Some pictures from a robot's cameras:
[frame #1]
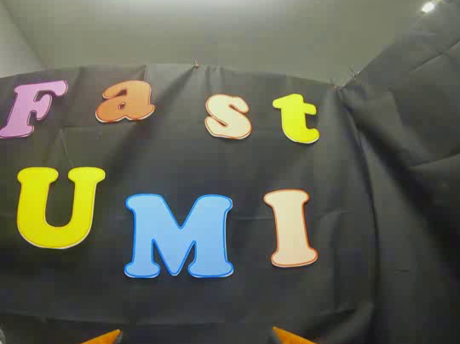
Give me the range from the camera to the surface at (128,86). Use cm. 110.8 cm
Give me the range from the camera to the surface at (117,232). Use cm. 84.4 cm
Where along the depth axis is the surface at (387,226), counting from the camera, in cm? 88.7 cm
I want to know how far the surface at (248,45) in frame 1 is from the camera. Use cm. 241.0 cm
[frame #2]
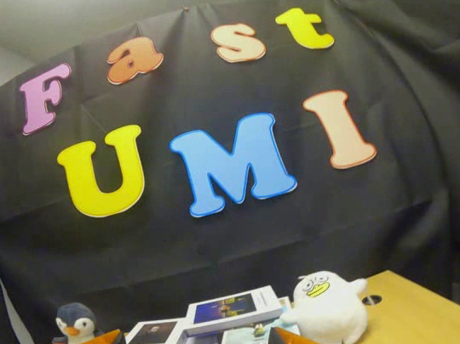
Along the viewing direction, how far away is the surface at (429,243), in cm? 73.6 cm
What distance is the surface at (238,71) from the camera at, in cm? 97.0 cm
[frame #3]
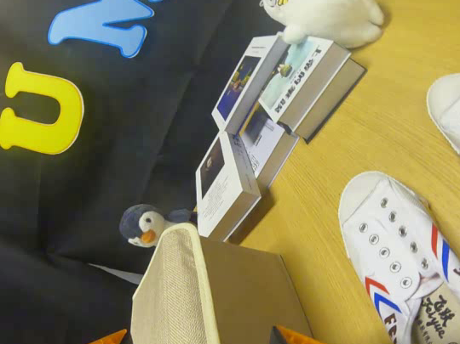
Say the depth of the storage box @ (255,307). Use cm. 25.0 cm
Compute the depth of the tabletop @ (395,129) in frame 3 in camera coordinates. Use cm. 28.4 cm
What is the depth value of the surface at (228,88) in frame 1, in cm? 119.4 cm
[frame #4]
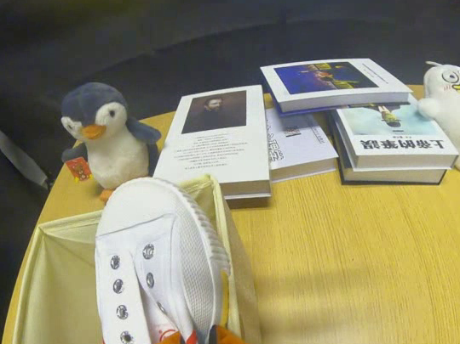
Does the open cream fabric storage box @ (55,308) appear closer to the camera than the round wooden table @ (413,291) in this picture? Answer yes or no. yes
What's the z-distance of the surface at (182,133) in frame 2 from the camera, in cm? 94.0 cm
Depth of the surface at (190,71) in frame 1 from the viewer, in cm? 119.3 cm
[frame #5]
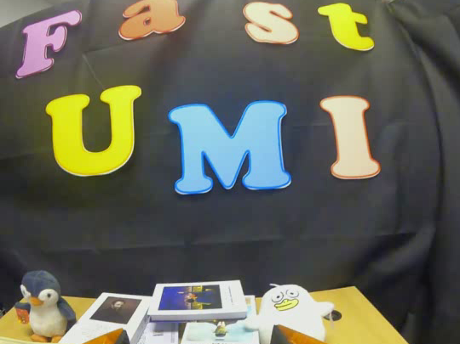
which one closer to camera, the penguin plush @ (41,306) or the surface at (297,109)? the penguin plush @ (41,306)
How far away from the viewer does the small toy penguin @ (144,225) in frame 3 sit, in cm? 55.4 cm
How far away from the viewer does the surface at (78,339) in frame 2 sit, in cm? 47.9 cm
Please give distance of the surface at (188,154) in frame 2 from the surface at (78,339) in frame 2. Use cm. 72.1 cm
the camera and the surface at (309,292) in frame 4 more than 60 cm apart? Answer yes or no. no
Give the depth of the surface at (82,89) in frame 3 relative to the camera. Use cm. 72.4 cm
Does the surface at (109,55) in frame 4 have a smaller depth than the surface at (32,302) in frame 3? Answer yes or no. yes
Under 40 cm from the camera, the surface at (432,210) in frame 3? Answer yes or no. yes
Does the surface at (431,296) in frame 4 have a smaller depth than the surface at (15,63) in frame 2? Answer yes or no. yes
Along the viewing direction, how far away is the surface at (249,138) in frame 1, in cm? 109.1 cm
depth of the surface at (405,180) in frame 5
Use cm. 81.4 cm
